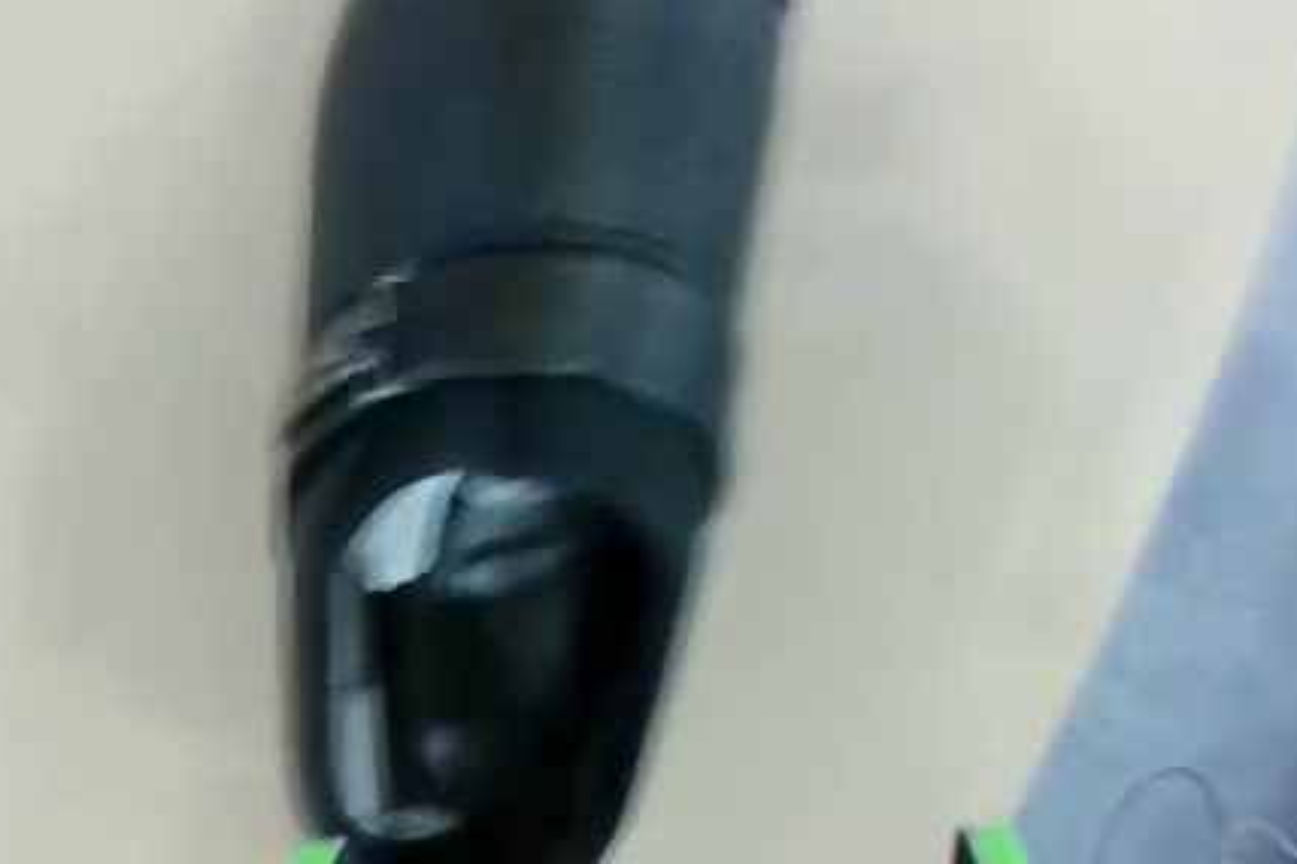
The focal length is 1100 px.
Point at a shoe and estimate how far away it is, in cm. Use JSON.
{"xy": [534, 377], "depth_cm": 15.9}
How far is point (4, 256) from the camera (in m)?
0.219
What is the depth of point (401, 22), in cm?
18.7
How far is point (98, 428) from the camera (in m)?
0.238
